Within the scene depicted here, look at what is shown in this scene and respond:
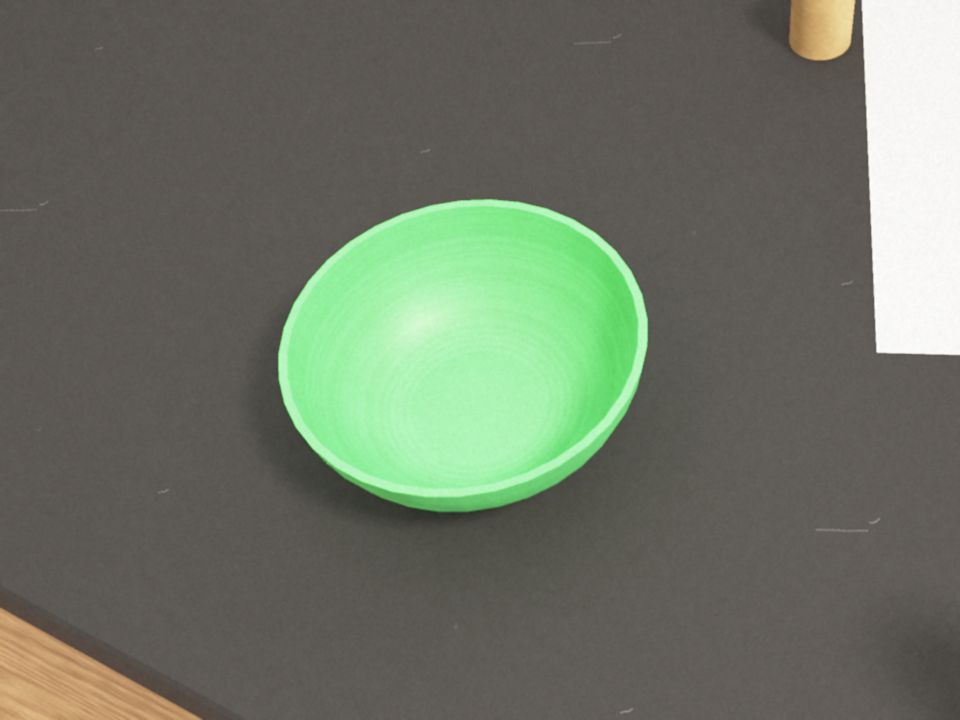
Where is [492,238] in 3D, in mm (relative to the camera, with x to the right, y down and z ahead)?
(5, -47, 528)

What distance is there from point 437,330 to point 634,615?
0.143 metres

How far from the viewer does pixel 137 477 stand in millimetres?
524

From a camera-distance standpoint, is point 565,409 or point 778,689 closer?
point 778,689

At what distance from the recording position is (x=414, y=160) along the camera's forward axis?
607 millimetres

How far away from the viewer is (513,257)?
0.530 m

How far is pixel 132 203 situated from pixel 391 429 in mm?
188

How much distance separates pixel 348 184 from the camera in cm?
60.4

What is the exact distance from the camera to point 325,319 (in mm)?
515

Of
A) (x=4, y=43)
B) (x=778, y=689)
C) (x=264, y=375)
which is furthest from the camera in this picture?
(x=4, y=43)

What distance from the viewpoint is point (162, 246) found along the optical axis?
1.958 feet

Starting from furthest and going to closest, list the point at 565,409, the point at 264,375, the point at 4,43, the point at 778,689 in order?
1. the point at 4,43
2. the point at 264,375
3. the point at 565,409
4. the point at 778,689

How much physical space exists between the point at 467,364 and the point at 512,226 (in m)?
0.057

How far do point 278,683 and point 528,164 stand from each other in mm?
254

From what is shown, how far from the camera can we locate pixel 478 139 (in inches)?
24.00

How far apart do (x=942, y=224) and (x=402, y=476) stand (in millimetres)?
240

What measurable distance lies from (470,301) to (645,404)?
0.082 m

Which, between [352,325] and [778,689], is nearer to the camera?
[778,689]

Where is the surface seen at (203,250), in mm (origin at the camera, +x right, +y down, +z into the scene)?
(-121, -48, 592)

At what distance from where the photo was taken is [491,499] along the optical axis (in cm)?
44.8

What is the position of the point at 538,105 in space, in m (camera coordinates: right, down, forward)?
(0.027, -0.116, 0.617)

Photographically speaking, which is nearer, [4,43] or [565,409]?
[565,409]

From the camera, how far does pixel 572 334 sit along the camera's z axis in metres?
0.521
